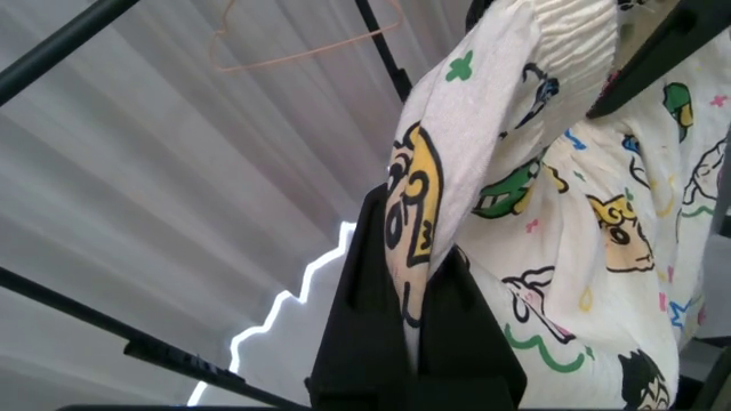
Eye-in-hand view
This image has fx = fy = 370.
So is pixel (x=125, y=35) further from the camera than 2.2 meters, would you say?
No
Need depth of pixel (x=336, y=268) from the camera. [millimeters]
Roughly 1489 millimeters.
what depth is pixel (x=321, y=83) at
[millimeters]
1378 millimeters.
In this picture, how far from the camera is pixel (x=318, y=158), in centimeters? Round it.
Roughly 149 centimeters.
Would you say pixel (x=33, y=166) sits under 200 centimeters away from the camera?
Yes
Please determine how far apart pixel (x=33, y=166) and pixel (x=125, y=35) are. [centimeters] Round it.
That's roughly 40 centimeters.
